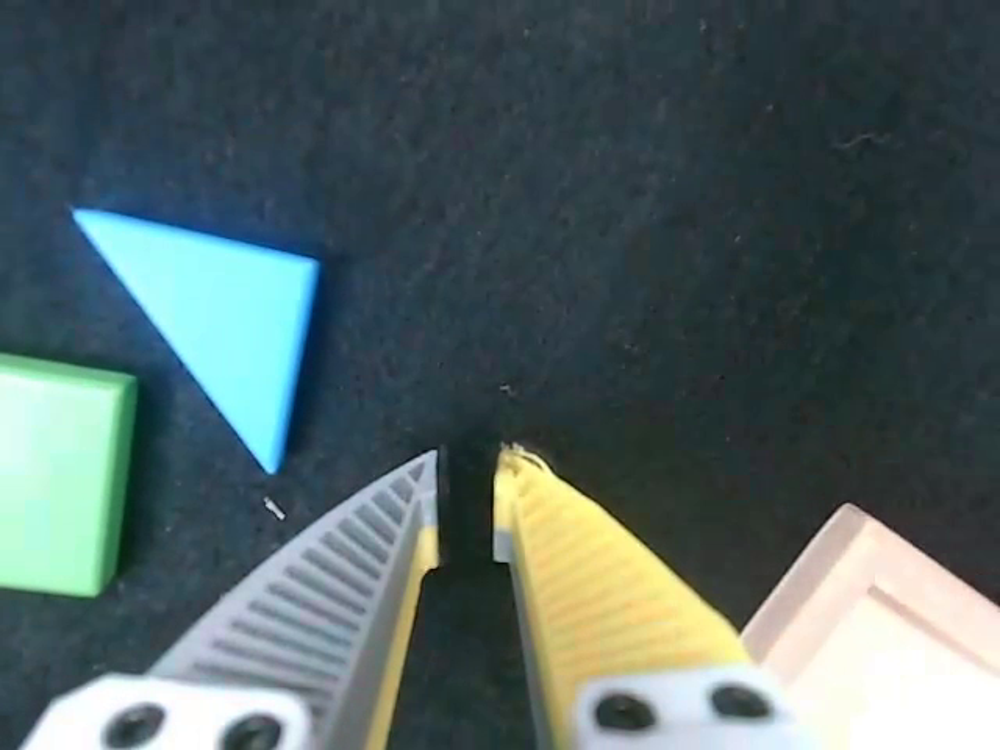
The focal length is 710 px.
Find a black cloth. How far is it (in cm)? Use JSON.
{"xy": [672, 205], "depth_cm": 12.1}
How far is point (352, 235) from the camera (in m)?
0.115
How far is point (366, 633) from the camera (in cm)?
8.5
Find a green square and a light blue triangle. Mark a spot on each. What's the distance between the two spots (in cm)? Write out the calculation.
Green square: at (55, 471), depth ≈ 10.8 cm
Light blue triangle: at (211, 313), depth ≈ 10.7 cm
Difference across the image ≈ 3.4 cm
Depth difference = 10.8 - 10.7 = 0.1 cm
Straight-line distance = sqrt(difference across the image^2 + depth difference^2) = sqrt(3.4^2 + 0.1^2) = 3.4 cm
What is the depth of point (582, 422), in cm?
12.7
